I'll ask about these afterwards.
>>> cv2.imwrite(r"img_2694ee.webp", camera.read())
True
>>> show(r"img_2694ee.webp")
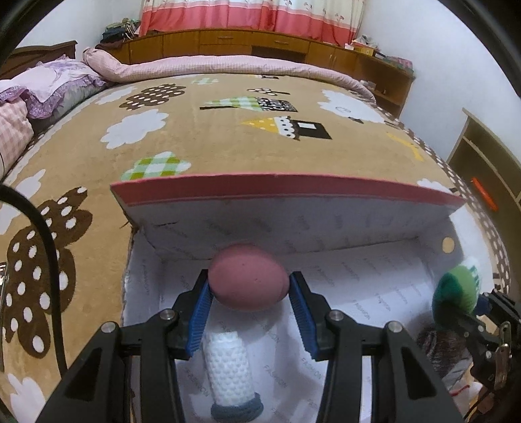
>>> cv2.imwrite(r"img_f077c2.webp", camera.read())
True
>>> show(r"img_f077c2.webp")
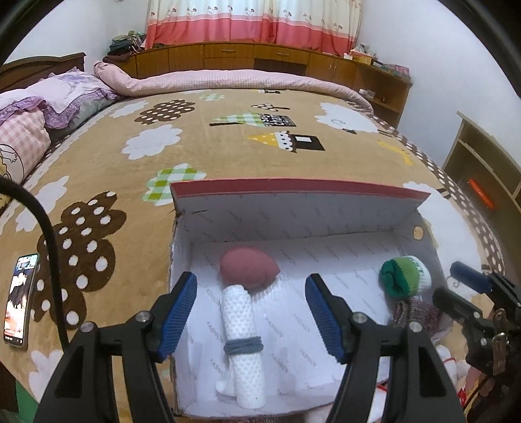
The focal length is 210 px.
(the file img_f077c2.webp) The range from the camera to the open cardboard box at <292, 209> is 0.183m.
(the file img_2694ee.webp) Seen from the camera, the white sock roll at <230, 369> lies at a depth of 0.084m.
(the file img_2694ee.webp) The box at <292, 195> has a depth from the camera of 0.098m.
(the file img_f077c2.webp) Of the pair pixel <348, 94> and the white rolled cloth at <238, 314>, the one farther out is pixel <348, 94>.
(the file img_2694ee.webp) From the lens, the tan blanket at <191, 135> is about 0.327m away.
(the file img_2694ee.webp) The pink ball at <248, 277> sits 0.096m from the camera.
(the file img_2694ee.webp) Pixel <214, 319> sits 0.124m from the camera.
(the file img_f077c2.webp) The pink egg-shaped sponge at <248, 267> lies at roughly 0.162m from the camera.
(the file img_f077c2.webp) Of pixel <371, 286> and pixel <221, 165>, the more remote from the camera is pixel <221, 165>.
